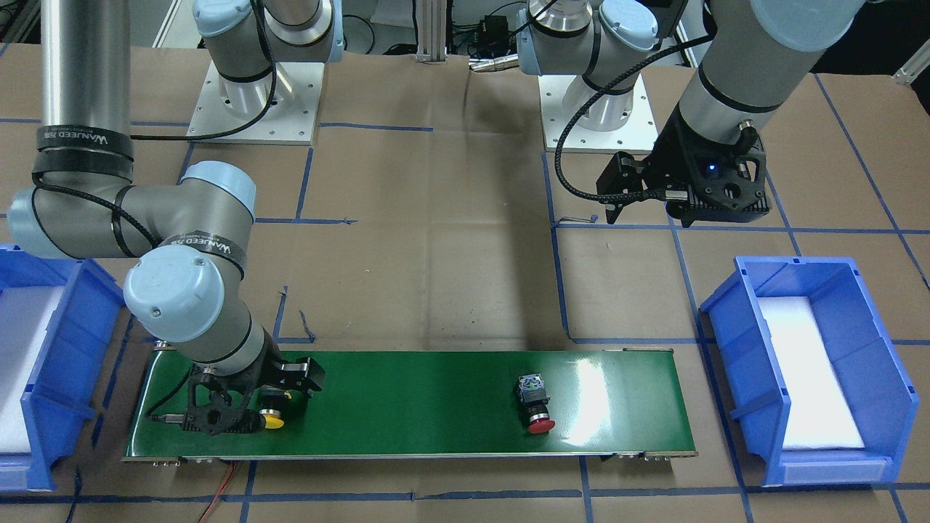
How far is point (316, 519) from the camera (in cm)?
71.6
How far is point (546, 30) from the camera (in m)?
0.90
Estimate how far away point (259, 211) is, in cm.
96.4
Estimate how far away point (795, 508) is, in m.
0.75
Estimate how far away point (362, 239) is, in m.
0.95
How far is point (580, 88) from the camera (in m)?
1.06
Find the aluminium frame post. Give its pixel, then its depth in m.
(432, 14), 1.090 m
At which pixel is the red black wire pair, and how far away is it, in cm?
(232, 465), 73.3 cm
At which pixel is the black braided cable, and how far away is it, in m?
(587, 101), 1.064 m
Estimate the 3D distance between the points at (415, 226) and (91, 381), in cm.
57.5
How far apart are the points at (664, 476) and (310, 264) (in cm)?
67.8
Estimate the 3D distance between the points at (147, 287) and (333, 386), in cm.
35.7
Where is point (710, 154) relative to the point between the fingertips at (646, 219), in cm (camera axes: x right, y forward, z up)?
0.2, -15.8, 4.4
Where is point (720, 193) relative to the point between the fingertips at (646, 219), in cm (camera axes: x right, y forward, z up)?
-0.1, -18.2, 0.5
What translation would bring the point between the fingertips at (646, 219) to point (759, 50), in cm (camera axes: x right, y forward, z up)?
-0.5, -24.6, 10.0
